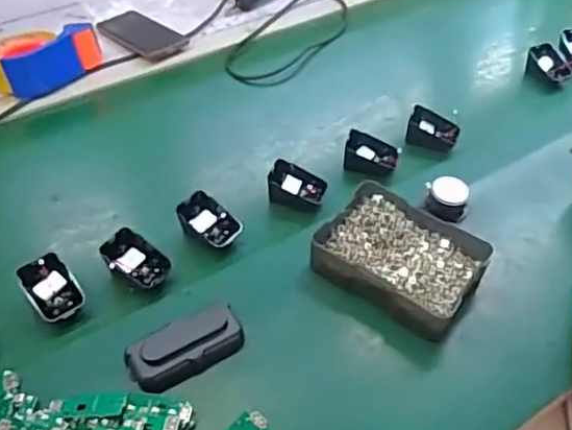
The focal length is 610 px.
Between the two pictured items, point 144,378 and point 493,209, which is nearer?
point 144,378

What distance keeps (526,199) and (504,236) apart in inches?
2.98

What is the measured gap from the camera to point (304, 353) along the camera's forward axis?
23.41 inches

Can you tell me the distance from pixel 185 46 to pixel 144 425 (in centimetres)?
63.6

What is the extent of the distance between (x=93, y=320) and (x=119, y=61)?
494 mm

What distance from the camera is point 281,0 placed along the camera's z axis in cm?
108.6

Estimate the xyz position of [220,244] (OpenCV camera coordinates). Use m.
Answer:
(-0.072, 0.032, 0.672)

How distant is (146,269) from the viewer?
25.38 inches

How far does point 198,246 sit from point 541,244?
384 millimetres

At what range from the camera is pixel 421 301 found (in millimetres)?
598

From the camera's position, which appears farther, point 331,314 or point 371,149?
point 371,149

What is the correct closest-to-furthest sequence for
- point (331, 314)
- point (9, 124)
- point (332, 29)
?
point (331, 314) → point (9, 124) → point (332, 29)

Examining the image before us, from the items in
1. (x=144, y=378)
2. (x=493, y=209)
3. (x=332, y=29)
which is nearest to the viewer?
(x=144, y=378)

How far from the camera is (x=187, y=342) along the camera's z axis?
56.8 cm

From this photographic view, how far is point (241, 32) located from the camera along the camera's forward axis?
1.035 metres

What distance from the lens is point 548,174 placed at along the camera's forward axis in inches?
30.46

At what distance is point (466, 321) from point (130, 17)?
795mm

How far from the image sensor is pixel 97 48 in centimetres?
93.3

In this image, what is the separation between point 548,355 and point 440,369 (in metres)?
0.106

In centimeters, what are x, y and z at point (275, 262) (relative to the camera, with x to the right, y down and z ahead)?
(-1.1, 5.0, 65.4)

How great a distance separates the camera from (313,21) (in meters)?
1.029

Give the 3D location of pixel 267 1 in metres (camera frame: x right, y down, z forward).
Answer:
(-0.033, -0.376, 1.085)

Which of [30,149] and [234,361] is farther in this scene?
[30,149]
